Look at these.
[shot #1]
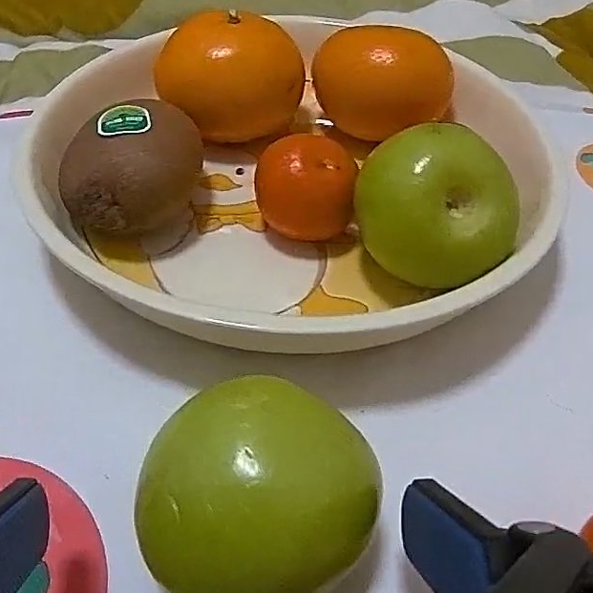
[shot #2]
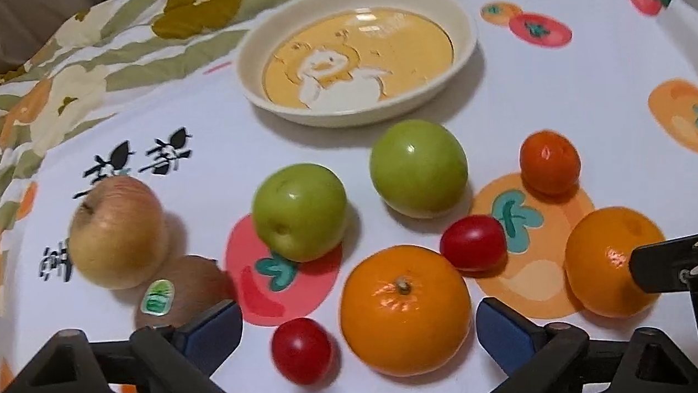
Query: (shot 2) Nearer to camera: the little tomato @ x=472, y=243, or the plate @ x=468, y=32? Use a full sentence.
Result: Of the little tomato @ x=472, y=243 and the plate @ x=468, y=32, the lower depth value goes to the little tomato.
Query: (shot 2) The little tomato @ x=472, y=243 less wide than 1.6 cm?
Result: no
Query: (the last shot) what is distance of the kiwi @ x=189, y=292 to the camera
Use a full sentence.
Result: From where the picture was taken, the kiwi @ x=189, y=292 is about 20.2 cm away.
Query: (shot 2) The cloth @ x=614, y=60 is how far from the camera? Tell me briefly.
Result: From the lens, the cloth @ x=614, y=60 is about 29.4 cm away.
